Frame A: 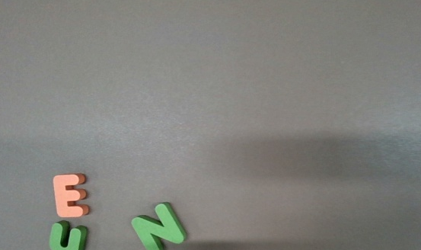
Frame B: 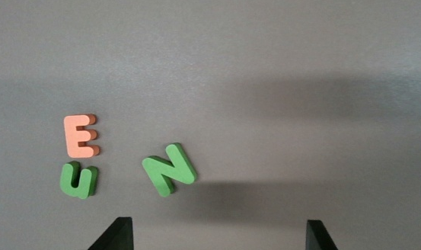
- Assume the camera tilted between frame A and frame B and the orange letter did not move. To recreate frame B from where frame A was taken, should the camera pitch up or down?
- Down.
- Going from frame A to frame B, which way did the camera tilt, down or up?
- Down.
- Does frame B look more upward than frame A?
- No.
